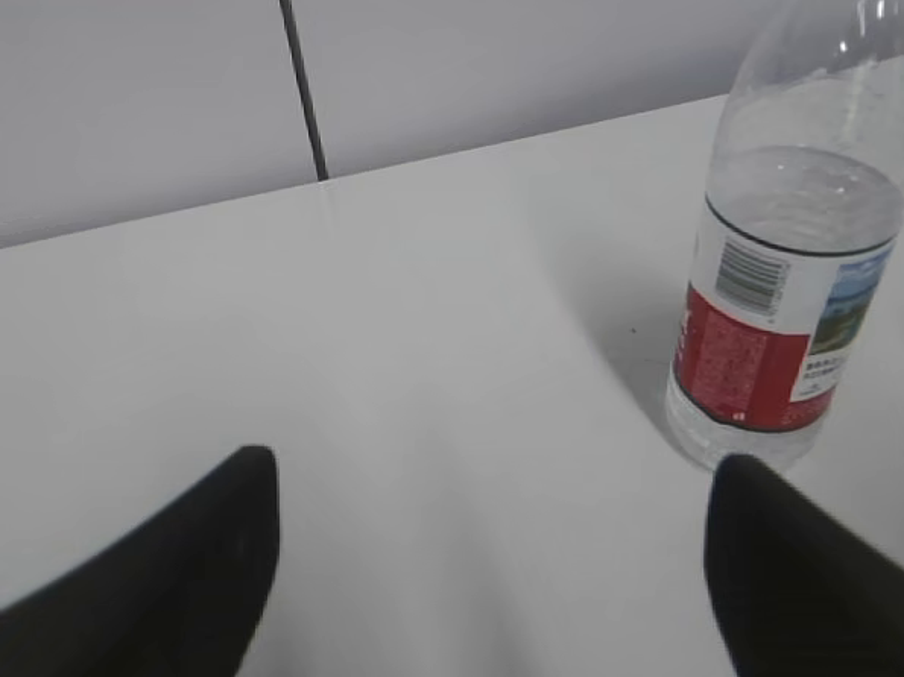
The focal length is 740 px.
gripper aim correction toward the bottle (cm) = right: 9; up: 4
approach-axis distance from the gripper tips to the bottle (cm) = 12
